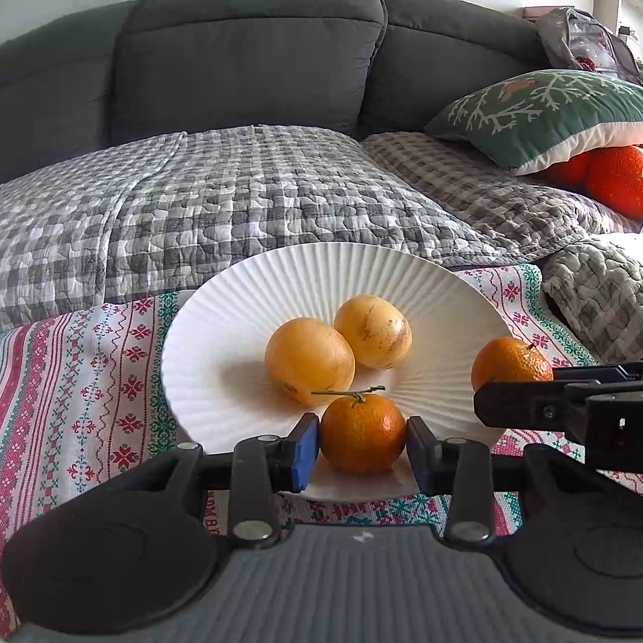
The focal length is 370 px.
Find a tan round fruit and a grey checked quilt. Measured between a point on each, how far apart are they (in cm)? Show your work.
Tan round fruit: pixel (308, 358), depth ≈ 18.8 cm
Grey checked quilt: pixel (155, 215), depth ≈ 28.5 cm
Gap across the image ≈ 20.3 cm
Depth gap = 28.5 - 18.8 = 9.7 cm
Distance = sqrt(gap across the image^2 + depth gap^2) = sqrt(20.3^2 + 9.7^2) = 22.5 cm
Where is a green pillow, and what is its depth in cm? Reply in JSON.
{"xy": [531, 121], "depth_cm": 37.7}
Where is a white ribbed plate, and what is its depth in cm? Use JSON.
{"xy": [223, 400], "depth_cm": 18.4}
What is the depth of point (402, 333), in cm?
21.7
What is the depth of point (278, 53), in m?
0.553
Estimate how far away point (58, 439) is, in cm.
16.4
